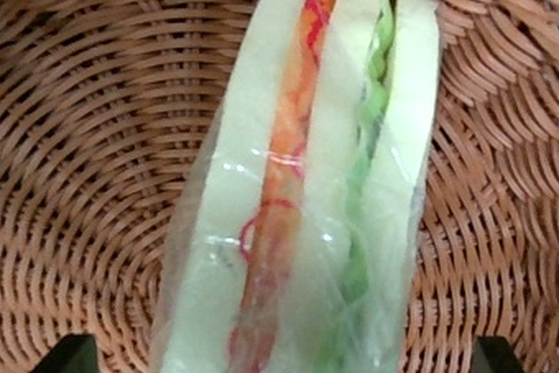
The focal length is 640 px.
Operator: Which way should the end effector shift to line up with the basket seen at x=4, y=101, left or right?
Robot: left
Operator: To reach the sandwich seen at x=301, y=280, how far do I go left or right, up or down, forward or back?
Robot: 0.4 cm to the right, 2.9 cm up, 2.7 cm back
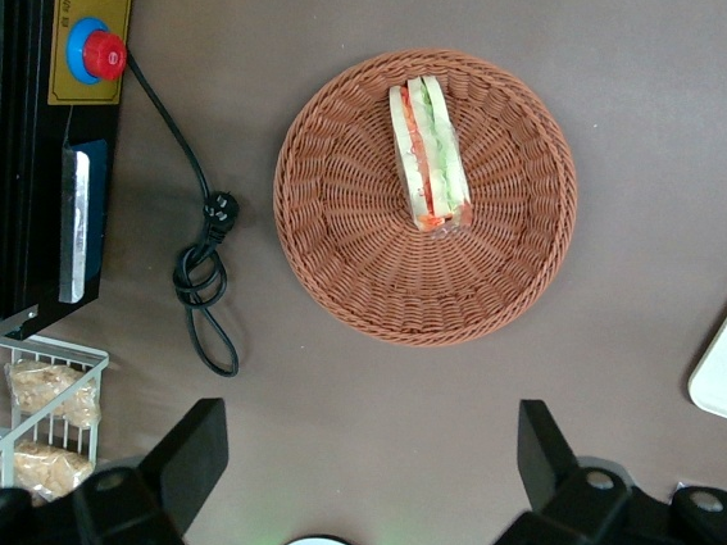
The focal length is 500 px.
Operator: Which way should the end effector shift to line up with the red button, left or right?
Robot: left
Operator: To reach the sandwich, how far do I go left or right, up or down, forward or back?
Robot: 2.9 cm to the right, 8.7 cm up, 28.0 cm forward
